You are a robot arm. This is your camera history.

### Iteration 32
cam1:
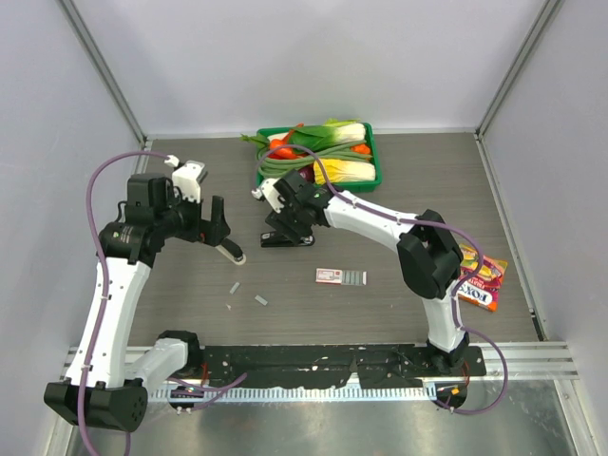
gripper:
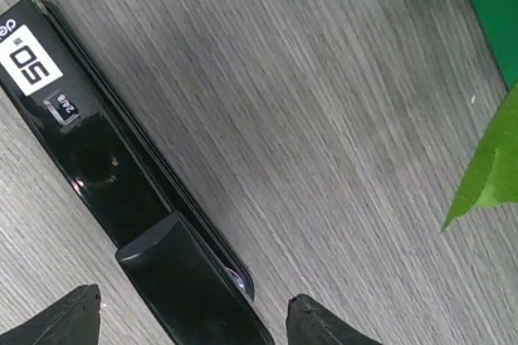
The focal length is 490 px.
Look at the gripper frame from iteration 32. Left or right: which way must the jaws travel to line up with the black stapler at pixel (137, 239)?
Left, as far as I can tell.

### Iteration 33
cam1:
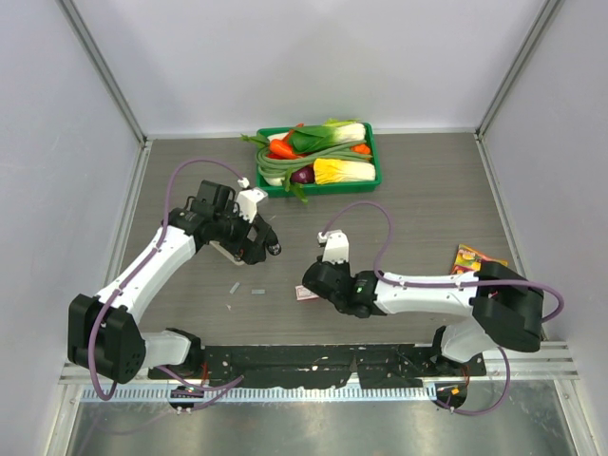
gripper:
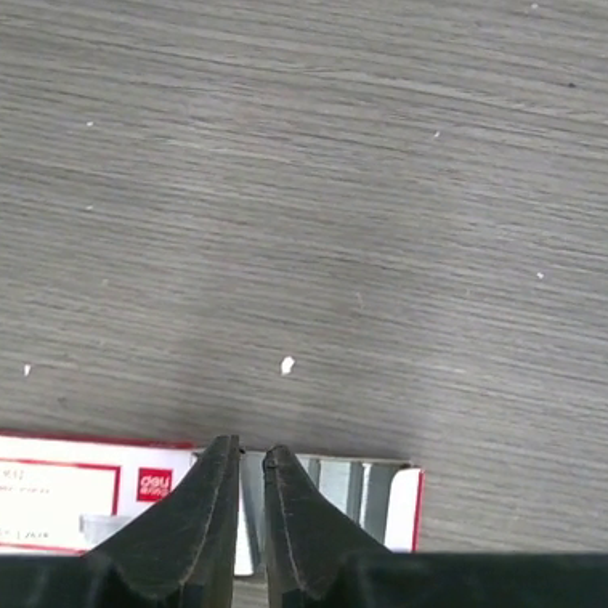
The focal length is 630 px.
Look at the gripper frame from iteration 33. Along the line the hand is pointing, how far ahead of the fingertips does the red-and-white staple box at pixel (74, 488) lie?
About 1.1 cm.

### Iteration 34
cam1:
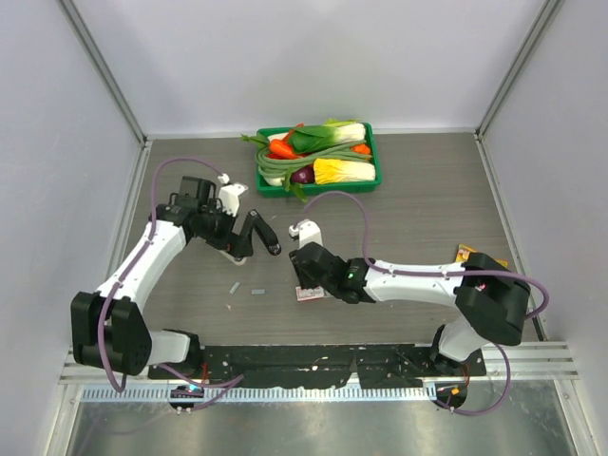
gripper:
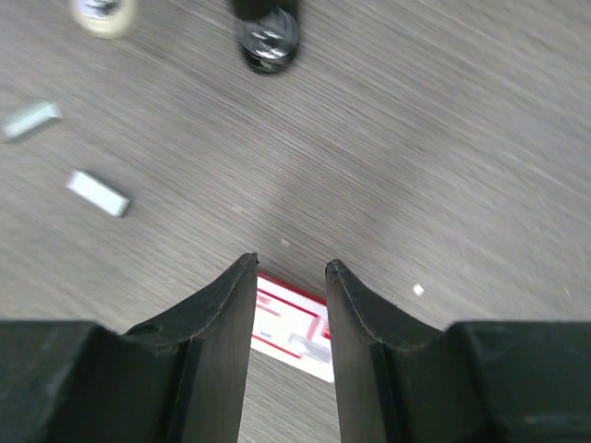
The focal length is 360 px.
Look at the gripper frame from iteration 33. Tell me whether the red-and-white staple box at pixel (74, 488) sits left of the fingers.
yes
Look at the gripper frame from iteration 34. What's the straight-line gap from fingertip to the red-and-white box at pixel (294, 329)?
roughly 6.4 cm
